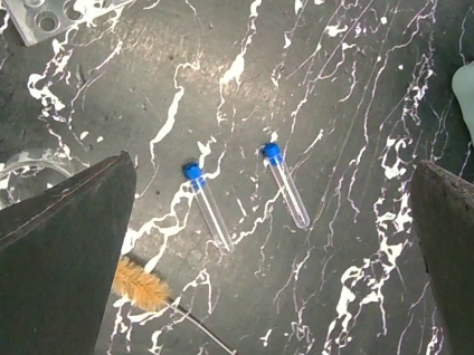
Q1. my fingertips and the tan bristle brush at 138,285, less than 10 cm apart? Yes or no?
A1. no

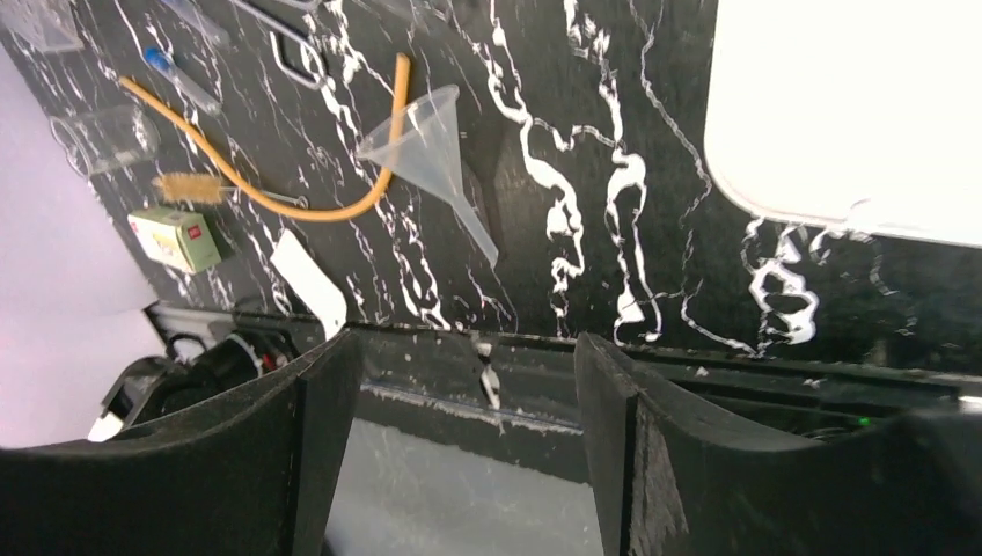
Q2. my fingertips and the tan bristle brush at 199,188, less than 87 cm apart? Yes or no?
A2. yes

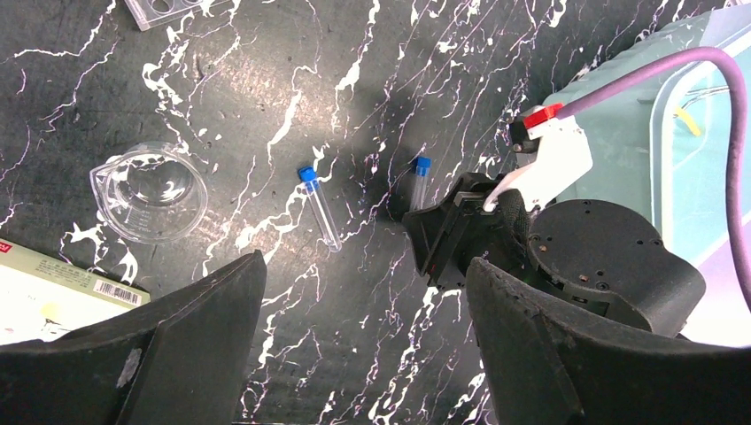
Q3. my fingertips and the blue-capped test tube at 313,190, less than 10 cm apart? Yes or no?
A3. no

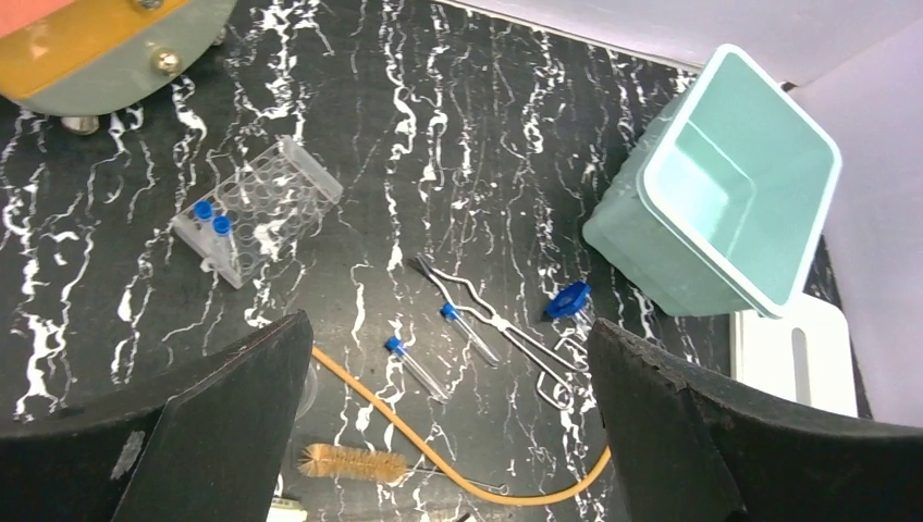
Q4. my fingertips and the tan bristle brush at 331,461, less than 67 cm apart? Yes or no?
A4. yes

